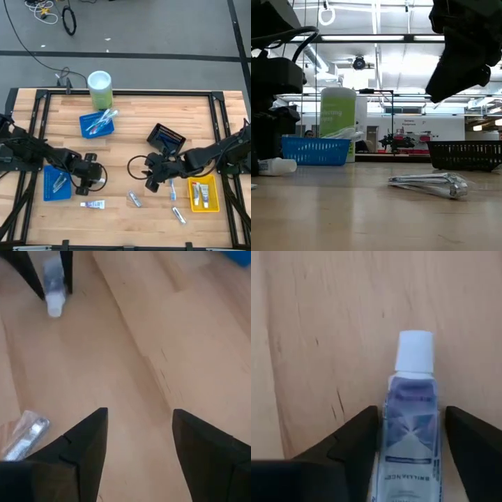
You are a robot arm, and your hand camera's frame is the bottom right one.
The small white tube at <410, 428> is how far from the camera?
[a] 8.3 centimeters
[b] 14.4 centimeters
a
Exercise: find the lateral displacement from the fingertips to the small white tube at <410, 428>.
0.3 centimeters to the left
